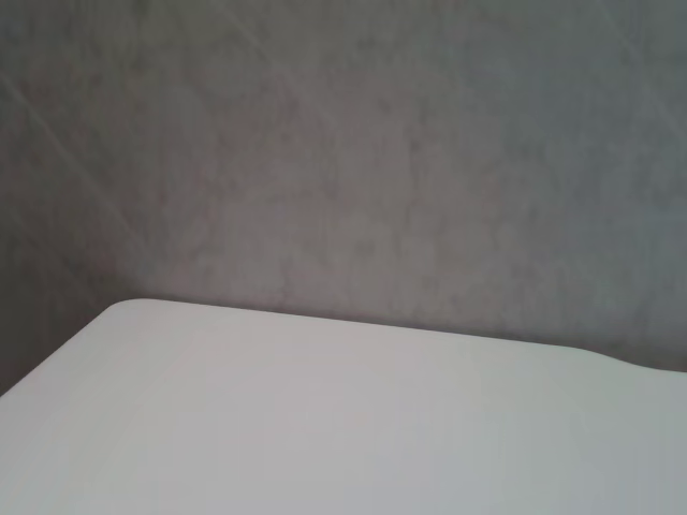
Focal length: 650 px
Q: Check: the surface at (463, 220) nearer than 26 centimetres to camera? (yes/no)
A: No
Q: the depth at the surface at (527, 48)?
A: 49.3 centimetres
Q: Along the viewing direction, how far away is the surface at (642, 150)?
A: 51.0 centimetres
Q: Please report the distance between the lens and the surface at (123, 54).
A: 52.0 centimetres
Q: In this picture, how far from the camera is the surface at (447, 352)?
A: 52.9 centimetres
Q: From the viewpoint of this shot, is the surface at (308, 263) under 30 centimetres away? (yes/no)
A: No
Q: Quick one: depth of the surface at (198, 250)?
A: 56.5 centimetres
